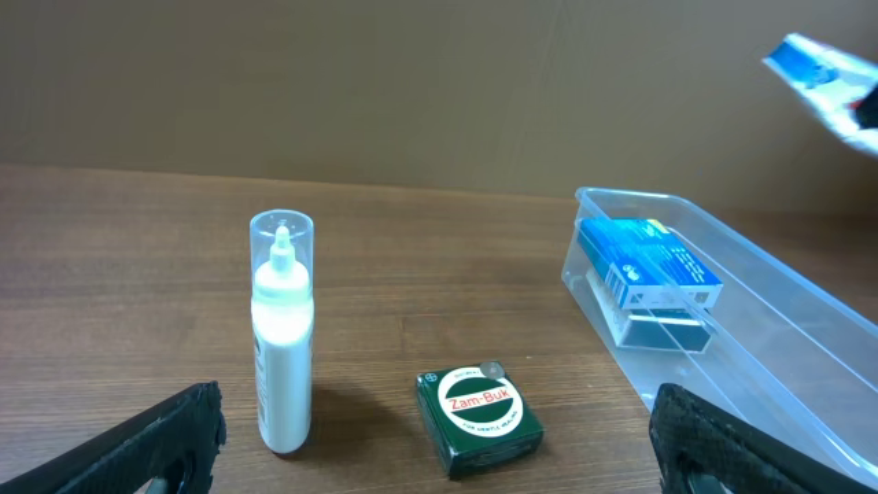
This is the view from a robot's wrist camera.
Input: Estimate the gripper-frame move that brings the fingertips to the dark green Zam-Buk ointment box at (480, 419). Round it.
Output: right by 1 in, down by 6 in, forward by 5 in
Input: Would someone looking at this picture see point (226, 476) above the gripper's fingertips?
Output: no
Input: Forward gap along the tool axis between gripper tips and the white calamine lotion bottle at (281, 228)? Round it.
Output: 5 in
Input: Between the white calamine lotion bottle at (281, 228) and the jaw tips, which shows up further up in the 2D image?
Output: the white calamine lotion bottle at (281, 228)
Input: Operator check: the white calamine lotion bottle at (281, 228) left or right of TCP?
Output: left
